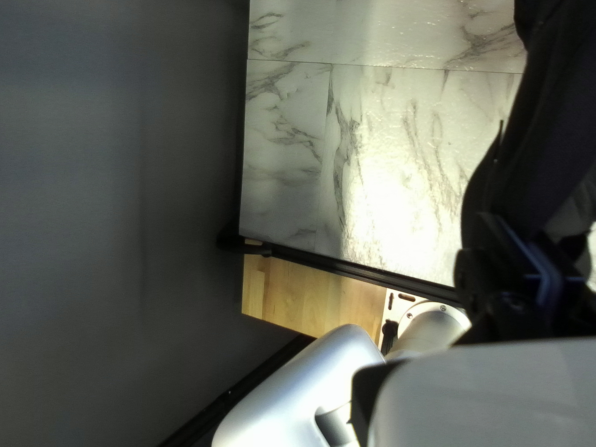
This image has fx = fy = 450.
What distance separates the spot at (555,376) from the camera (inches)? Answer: 2.6 inches
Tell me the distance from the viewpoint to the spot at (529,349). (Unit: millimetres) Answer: 72 millimetres
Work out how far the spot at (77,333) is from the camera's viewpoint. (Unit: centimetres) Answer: 61.2 centimetres
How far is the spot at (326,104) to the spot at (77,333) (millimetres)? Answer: 490 millimetres
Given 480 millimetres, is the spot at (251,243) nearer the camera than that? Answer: No
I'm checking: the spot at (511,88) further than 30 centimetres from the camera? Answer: Yes
